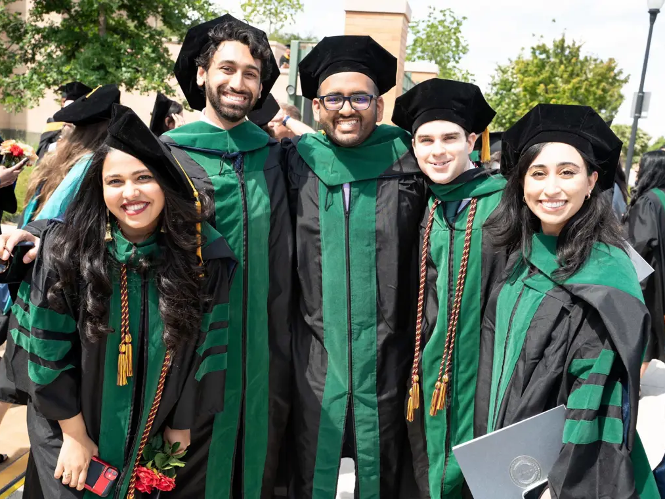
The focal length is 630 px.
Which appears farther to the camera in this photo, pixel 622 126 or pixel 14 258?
pixel 622 126

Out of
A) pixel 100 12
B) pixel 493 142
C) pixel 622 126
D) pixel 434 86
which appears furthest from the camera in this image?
pixel 622 126

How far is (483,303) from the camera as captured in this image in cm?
272

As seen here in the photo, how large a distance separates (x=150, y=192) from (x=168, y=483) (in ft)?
3.55

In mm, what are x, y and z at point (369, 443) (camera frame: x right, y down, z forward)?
(166, 876, 2838)

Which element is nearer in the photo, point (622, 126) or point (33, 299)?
point (33, 299)

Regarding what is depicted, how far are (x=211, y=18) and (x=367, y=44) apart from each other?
10322 mm

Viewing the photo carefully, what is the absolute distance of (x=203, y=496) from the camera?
8.79 ft

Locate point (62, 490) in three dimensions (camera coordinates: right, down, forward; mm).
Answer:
(-934, 833, 2176)

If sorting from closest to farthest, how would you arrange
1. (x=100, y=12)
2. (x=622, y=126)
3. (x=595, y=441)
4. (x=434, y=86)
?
1. (x=595, y=441)
2. (x=434, y=86)
3. (x=100, y=12)
4. (x=622, y=126)

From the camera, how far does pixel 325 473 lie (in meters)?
2.87

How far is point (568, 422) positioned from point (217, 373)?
4.11 feet

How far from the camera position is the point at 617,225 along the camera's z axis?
2.31 m

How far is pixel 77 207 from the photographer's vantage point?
84.8 inches

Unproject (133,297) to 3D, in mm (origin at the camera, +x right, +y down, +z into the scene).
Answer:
(-691, 168, 2184)

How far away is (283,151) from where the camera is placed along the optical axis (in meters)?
3.04

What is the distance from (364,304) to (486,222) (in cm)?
64

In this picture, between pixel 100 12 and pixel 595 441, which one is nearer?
pixel 595 441

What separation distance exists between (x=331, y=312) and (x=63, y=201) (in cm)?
120

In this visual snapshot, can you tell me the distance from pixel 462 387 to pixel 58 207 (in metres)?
1.83

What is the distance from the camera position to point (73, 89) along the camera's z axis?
498 cm

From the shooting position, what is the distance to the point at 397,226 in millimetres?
2830

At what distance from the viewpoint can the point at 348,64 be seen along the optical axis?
289 cm
